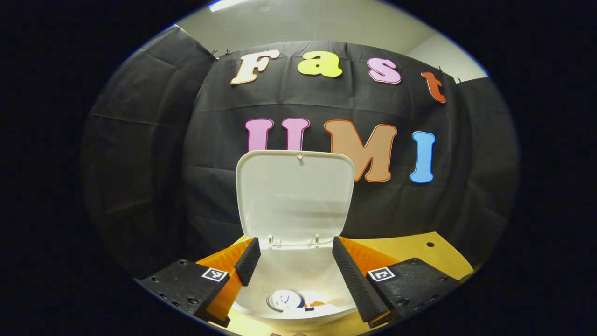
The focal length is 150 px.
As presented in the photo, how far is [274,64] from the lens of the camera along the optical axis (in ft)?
1.95

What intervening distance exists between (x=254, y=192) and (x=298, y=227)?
100mm

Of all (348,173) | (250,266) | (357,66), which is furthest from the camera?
(357,66)

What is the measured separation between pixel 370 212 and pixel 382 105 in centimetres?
56.8

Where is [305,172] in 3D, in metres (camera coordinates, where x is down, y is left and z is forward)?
(0.005, -0.010, 0.206)

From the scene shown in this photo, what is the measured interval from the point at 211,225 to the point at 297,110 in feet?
2.92

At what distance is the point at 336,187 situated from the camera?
218mm

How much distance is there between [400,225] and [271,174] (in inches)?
31.13

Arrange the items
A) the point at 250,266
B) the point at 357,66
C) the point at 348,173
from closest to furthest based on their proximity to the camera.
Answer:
the point at 250,266
the point at 348,173
the point at 357,66

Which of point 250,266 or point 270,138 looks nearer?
point 250,266

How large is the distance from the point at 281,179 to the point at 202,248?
1.01m

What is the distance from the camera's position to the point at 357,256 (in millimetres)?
94

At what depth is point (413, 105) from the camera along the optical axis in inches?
19.27

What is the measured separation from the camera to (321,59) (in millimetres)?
562

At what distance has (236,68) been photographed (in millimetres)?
618

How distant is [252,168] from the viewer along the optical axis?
19.4cm

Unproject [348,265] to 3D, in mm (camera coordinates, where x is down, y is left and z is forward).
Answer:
(84, -38, 86)

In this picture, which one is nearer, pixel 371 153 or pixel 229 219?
pixel 371 153

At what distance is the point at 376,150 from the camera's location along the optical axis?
0.56 m

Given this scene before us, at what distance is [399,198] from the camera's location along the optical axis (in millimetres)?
595

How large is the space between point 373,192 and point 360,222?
0.19 metres

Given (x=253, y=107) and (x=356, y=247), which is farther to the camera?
(x=253, y=107)

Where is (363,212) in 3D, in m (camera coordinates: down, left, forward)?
(0.230, -0.309, 0.628)
